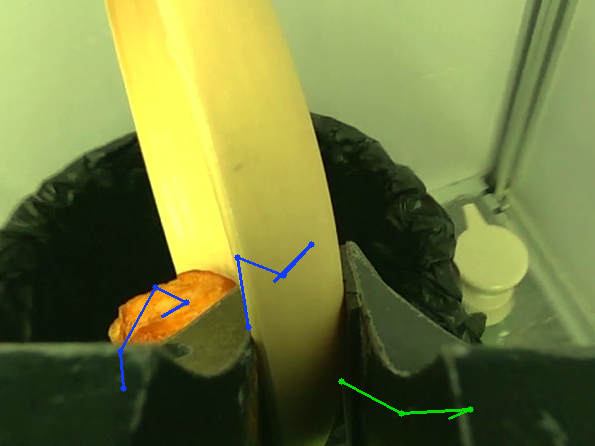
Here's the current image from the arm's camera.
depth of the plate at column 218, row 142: 7.3 cm
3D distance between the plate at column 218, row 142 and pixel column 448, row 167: 55.5 cm
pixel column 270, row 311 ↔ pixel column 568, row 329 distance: 50.6 cm
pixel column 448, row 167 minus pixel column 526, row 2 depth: 17.3 cm
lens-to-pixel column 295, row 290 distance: 8.6 cm
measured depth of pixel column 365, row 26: 39.9 cm
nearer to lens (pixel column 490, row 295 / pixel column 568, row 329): pixel column 490, row 295
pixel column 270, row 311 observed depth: 8.2 cm
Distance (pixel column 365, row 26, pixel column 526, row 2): 14.9 cm
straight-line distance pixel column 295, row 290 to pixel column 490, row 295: 27.2 cm
